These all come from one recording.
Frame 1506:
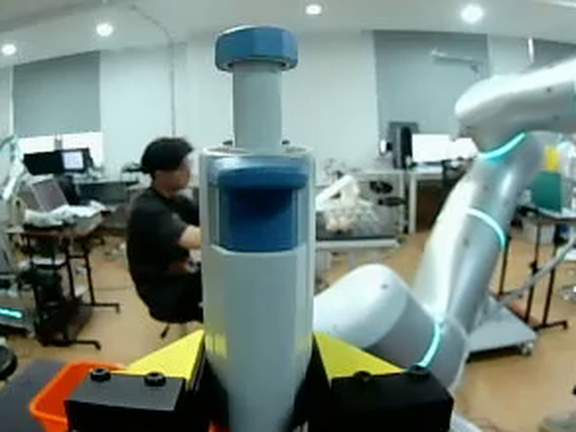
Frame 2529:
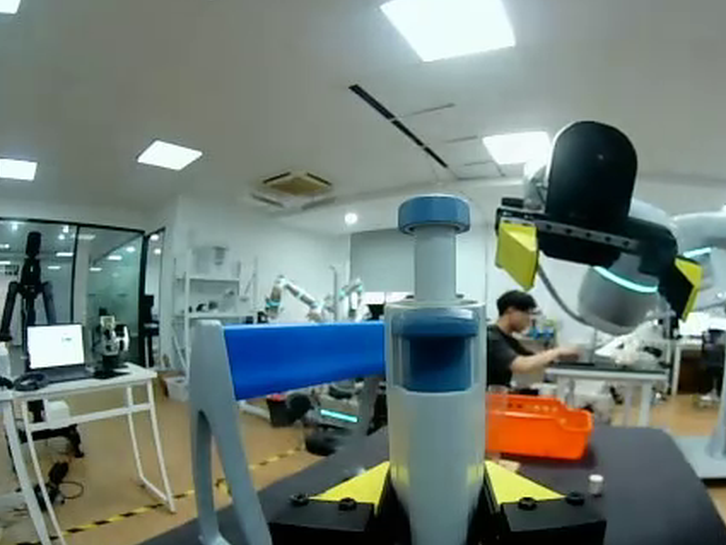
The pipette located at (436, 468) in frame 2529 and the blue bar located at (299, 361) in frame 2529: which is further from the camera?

Of the pipette located at (436, 468) in frame 2529 and the blue bar located at (299, 361) in frame 2529, the more distant from the viewpoint is the blue bar.

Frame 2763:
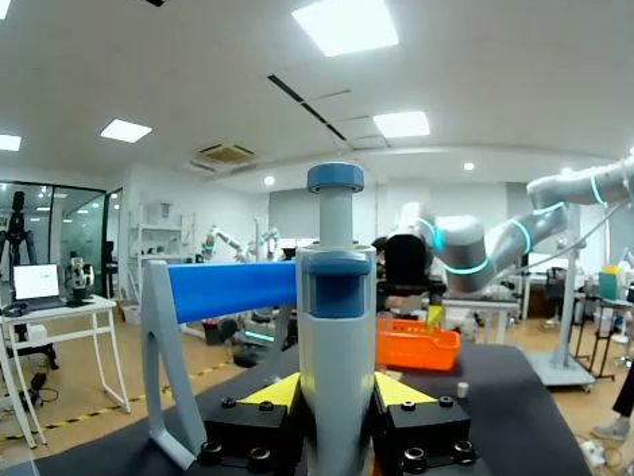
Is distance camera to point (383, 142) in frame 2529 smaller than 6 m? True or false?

True

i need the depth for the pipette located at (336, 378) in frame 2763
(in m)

The pipette located at (336, 378) in frame 2763 sits 0.08 m from the camera.

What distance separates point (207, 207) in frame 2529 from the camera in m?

Judging by eye, point (207, 207) in frame 2529 is 4.83 m from the camera.

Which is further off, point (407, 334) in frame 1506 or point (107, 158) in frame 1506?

Of point (407, 334) in frame 1506 and point (107, 158) in frame 1506, the one farther from the camera is point (107, 158) in frame 1506.

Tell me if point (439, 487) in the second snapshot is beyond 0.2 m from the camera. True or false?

False

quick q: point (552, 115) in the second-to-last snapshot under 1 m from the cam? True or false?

False

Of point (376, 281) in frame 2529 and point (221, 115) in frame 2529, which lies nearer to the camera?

From the camera's viewpoint, the closer of point (376, 281) in frame 2529 and point (221, 115) in frame 2529 is point (221, 115) in frame 2529.

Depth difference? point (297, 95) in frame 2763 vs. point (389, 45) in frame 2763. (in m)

Relative to point (389, 45) in frame 2763, point (297, 95) in frame 2763 is further back by 0.85 m.

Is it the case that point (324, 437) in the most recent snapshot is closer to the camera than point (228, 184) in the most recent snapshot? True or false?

True

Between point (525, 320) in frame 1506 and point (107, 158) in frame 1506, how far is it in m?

Point (107, 158) in frame 1506 and point (525, 320) in frame 1506 are 5.11 m apart.

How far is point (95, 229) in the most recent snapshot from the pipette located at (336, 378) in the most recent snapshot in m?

The 3D distance between point (95, 229) in the most recent snapshot and the pipette located at (336, 378) in the most recent snapshot comes to 6.32 m.

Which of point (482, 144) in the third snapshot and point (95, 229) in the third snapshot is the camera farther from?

Measured from the camera, the farther of point (482, 144) in the third snapshot and point (95, 229) in the third snapshot is point (95, 229) in the third snapshot.

